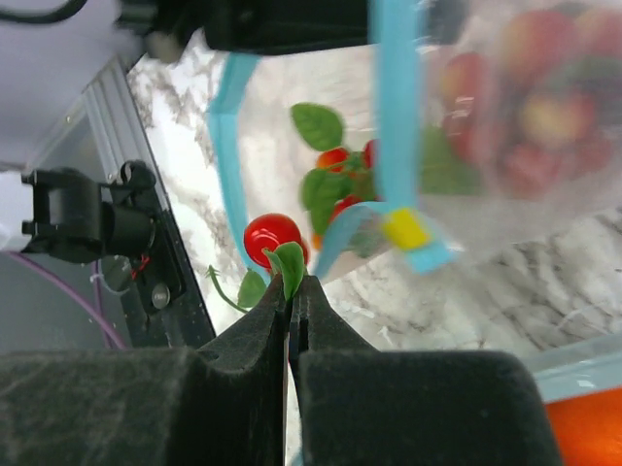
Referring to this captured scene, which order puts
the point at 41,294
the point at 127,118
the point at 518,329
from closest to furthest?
the point at 518,329 < the point at 127,118 < the point at 41,294

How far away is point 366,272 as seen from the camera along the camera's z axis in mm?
343

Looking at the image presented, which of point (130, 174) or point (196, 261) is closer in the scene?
point (196, 261)

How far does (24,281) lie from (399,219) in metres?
0.723

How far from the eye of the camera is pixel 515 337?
11.08 inches

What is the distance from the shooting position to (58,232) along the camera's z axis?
1.167ft

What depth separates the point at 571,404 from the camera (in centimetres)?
20.7

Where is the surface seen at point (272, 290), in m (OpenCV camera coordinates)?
(-0.013, 0.018, 0.122)

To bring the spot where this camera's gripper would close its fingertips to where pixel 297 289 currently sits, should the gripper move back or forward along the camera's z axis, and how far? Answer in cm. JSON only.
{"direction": "back", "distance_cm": 2.5}

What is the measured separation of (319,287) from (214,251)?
1.075ft

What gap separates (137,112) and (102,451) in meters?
0.585

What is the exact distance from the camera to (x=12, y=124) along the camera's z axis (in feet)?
1.969

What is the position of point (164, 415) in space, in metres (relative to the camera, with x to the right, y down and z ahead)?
(-0.012, 0.015, 0.031)

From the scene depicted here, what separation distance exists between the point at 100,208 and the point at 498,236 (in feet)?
1.246

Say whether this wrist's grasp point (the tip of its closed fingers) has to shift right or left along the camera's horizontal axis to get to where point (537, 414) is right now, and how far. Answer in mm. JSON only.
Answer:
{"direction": "right", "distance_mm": 26}

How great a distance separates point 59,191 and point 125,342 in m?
0.214

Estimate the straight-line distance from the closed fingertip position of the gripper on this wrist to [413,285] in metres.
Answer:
0.197

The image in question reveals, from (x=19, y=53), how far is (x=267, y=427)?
65.8 centimetres

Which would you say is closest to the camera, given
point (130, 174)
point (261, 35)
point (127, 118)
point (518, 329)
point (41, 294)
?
point (261, 35)

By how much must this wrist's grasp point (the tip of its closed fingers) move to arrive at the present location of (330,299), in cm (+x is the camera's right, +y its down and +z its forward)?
(2.4, 4.2, 20.7)

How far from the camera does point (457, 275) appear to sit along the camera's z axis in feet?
1.005

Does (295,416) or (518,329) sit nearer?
(295,416)

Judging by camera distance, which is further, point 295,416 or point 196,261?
point 196,261

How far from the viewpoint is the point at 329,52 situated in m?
0.389

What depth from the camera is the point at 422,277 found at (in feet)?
1.052

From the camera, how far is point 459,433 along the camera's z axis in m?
0.030

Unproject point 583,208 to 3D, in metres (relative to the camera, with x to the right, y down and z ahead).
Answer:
(0.194, -0.019, 0.271)
